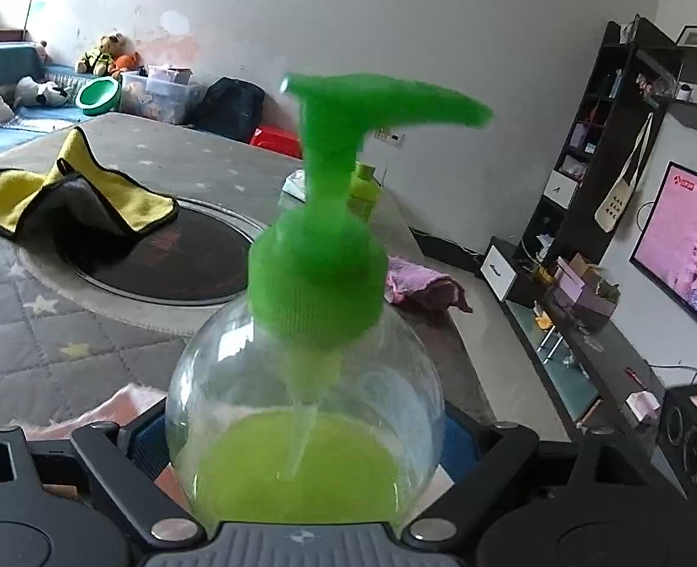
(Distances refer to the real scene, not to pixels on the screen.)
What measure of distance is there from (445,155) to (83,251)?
250.8 cm

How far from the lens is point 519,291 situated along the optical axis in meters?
2.525

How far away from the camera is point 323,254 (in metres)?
0.086

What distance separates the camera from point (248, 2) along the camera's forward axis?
214.2 centimetres

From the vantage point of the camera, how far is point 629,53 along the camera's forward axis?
199.8 cm

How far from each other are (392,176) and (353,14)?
1014 millimetres

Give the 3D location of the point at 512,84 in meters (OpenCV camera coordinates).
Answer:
(1.035, -1.222, 2.421)

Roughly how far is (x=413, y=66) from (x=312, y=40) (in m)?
0.599

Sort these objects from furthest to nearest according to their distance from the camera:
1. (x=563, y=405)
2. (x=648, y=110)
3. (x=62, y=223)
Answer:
(x=648, y=110) > (x=563, y=405) > (x=62, y=223)

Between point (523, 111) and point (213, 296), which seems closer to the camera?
point (213, 296)

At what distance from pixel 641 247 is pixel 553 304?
680 mm

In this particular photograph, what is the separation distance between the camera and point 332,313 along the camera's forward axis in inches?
3.55

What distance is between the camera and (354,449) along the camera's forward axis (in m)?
0.095

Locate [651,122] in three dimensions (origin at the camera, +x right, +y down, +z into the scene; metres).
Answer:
(1.890, -0.988, 2.135)

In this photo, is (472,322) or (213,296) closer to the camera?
(213,296)

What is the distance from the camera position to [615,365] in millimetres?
1815

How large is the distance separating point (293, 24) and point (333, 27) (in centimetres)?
23.2

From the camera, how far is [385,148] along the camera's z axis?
2581 millimetres

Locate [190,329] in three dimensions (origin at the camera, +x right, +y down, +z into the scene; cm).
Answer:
(-12.9, 3.7, 34.7)

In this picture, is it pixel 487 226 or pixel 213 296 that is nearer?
pixel 213 296

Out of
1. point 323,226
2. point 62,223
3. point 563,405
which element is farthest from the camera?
point 563,405

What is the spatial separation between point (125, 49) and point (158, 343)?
8.830ft

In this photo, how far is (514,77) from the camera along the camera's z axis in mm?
2403
